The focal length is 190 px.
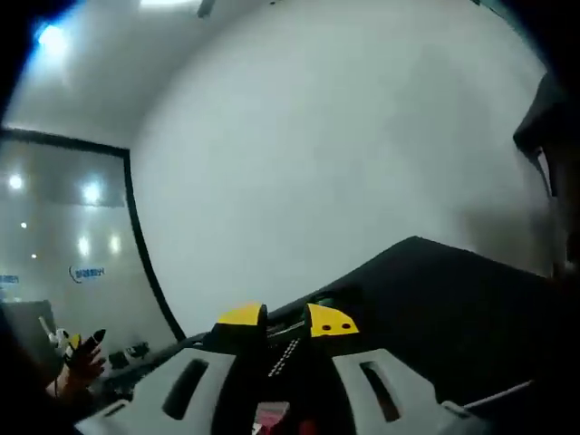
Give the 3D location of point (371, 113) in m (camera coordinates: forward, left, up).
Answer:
(0.531, -0.276, 0.345)

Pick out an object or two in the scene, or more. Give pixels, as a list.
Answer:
- black table (453, 317)

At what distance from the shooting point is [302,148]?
625 mm

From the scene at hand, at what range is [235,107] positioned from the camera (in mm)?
737

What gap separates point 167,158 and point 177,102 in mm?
394

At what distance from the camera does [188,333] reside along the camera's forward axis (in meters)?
0.873

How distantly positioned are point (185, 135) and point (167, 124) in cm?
28.3

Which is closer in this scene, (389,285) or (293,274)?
(389,285)

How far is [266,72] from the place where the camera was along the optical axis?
0.680m

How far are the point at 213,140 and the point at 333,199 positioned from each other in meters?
0.594

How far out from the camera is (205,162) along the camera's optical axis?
0.792m

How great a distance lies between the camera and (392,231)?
52.2 centimetres

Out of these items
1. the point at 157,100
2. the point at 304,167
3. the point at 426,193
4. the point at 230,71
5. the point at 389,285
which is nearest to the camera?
the point at 389,285

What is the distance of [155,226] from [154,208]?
0.343 feet

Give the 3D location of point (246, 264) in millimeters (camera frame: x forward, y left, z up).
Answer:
(706, 158, -181)

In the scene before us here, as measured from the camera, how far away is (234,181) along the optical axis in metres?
0.727

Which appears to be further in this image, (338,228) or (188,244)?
(188,244)

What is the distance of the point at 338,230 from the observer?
585mm
